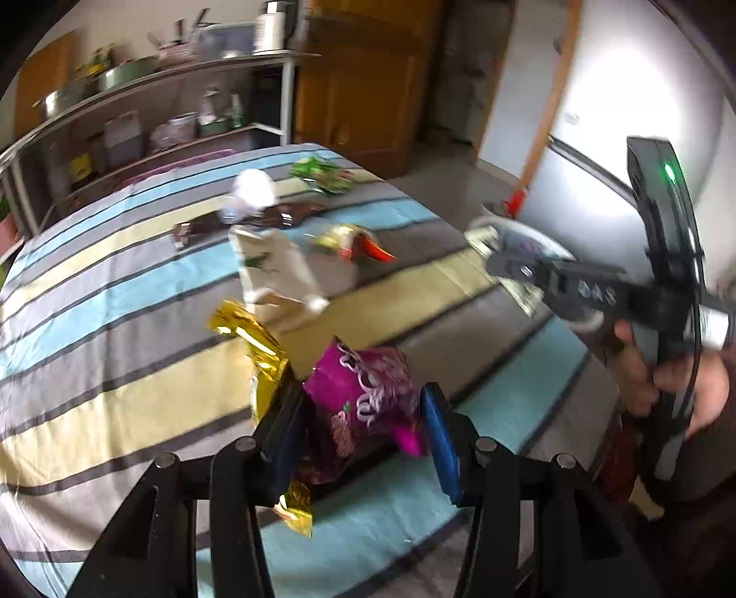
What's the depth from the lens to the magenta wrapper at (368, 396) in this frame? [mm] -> About 101 millimeters.
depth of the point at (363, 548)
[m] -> About 0.092 meters.
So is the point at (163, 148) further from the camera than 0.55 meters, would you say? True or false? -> True.
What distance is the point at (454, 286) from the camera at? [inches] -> About 8.4 inches.
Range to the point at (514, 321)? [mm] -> About 197 millimeters.
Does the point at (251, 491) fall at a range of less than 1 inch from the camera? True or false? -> False.
